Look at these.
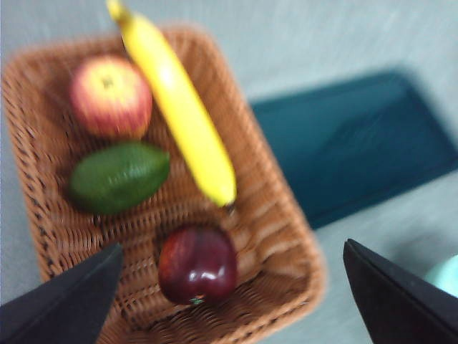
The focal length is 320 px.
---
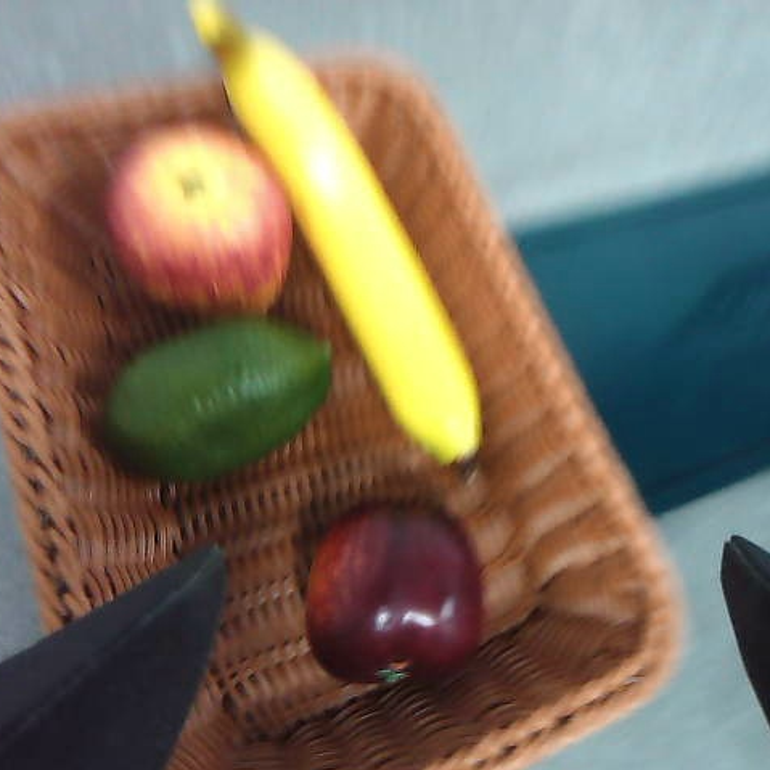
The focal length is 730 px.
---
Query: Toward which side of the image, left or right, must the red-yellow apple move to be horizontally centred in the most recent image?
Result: right
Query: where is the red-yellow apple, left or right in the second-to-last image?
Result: left
